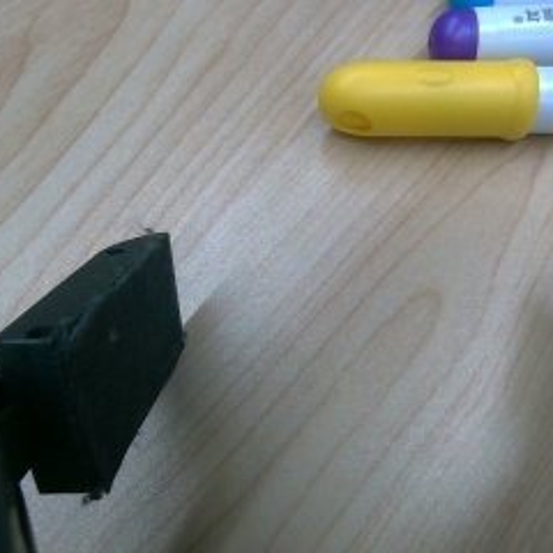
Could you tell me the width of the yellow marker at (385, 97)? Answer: Roughly 0.6in
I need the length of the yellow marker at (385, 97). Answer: Roughly 1.8in
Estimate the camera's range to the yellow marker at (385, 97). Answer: Roughly 4.2in
